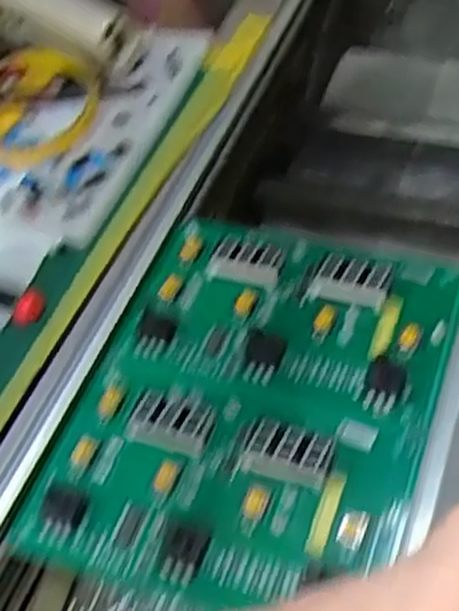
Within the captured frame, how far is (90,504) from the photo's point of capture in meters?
0.357

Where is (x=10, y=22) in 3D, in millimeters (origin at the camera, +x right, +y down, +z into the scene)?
(-151, -196, 546)

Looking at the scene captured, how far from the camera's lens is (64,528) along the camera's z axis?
351mm

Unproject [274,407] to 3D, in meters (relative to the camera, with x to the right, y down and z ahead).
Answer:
(0.022, 0.049, 0.372)

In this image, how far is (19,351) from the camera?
416 mm

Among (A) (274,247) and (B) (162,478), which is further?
(A) (274,247)

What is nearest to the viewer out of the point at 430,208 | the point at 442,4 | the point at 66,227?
the point at 66,227

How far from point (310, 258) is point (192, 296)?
6.6 centimetres

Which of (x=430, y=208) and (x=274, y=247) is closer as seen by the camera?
(x=274, y=247)

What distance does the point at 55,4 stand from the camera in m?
0.494

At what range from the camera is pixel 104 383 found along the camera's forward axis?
1.294 feet

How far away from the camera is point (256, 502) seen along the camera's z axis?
1.120 ft

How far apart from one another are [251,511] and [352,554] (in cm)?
4.8

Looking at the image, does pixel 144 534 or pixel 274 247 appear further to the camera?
pixel 274 247

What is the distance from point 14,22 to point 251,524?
1.278 feet

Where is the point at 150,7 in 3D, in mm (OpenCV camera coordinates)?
(-67, -255, 666)

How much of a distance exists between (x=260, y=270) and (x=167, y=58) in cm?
18.6

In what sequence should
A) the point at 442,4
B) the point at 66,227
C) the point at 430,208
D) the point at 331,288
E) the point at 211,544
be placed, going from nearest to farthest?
the point at 211,544 → the point at 331,288 → the point at 66,227 → the point at 430,208 → the point at 442,4

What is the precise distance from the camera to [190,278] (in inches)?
16.76

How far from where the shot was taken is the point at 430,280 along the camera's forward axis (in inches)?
15.94

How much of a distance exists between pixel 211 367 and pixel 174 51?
241 millimetres

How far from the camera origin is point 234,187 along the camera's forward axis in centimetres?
60.6

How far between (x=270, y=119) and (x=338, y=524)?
34.6 centimetres
